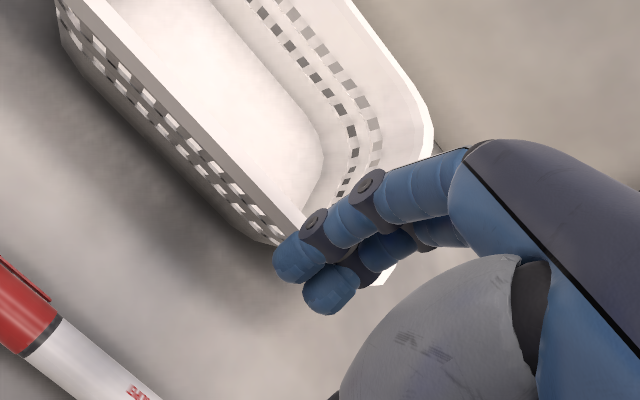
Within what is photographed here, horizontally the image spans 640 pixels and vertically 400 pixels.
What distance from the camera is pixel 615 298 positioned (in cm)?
6.5

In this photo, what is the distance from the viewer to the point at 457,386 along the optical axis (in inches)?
3.03

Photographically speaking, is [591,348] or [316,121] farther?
[316,121]

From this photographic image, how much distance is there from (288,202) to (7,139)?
10.9 cm

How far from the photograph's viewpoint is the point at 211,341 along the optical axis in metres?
0.244

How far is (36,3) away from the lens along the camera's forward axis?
0.790ft

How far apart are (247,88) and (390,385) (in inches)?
10.13

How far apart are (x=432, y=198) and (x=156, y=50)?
0.648 ft

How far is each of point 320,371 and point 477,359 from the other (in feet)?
0.722

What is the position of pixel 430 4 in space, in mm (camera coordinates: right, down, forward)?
(80, -141, 401)

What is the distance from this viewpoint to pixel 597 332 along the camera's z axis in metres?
0.063

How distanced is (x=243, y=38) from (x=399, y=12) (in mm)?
140

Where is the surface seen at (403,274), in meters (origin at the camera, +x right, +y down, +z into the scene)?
(0.056, 0.050, 0.370)

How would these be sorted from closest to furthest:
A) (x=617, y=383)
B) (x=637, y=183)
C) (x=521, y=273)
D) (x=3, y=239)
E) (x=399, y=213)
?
1. (x=617, y=383)
2. (x=521, y=273)
3. (x=399, y=213)
4. (x=3, y=239)
5. (x=637, y=183)

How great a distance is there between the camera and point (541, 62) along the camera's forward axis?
401 millimetres

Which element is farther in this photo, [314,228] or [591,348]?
[314,228]

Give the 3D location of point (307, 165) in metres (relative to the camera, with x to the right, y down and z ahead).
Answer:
(-0.007, -0.021, 0.332)

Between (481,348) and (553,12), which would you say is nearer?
(481,348)

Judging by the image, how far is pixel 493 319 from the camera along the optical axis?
0.249 feet

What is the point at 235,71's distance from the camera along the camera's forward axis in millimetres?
315

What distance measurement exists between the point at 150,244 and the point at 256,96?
0.119m

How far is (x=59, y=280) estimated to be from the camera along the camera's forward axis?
206 mm

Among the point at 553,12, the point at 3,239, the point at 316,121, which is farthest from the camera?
the point at 553,12
